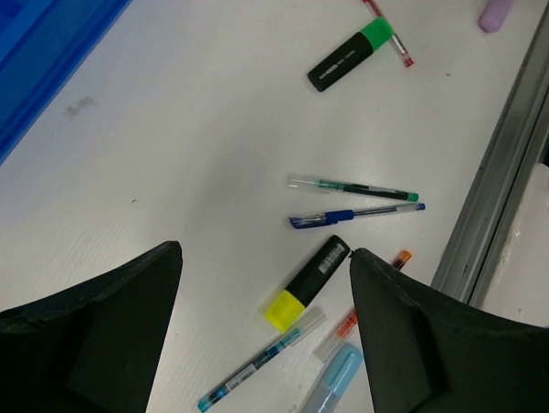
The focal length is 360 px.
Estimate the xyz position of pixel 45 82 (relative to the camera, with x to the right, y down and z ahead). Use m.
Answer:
(-0.189, -0.102, 0.298)

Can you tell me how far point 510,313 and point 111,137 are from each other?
1.491 feet

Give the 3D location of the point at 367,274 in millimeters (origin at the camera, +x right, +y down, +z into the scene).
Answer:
(31, 23, 121)

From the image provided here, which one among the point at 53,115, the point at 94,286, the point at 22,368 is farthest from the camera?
the point at 53,115

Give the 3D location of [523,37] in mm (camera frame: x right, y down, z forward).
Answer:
(306, -208, 439)

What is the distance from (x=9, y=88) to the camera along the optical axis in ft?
0.864

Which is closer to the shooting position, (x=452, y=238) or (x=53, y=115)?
(x=53, y=115)

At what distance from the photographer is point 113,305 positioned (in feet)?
0.301

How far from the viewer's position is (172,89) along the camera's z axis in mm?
338

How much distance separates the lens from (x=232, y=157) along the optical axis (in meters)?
0.345

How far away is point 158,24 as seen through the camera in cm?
34.1

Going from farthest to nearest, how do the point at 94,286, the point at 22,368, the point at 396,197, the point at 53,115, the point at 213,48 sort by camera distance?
the point at 396,197 > the point at 213,48 > the point at 53,115 > the point at 94,286 > the point at 22,368

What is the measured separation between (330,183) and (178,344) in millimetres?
207

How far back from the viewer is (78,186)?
12.34 inches

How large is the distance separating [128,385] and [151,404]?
25.0cm

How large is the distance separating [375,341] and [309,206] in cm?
25.1

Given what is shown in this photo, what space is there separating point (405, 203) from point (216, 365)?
0.248 m

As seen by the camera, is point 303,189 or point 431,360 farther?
point 303,189

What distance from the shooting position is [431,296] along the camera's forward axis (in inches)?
3.58

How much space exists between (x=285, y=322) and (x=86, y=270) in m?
0.179

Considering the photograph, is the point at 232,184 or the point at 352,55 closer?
the point at 232,184

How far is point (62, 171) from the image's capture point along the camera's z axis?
12.27 inches

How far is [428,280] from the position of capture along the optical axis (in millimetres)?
382
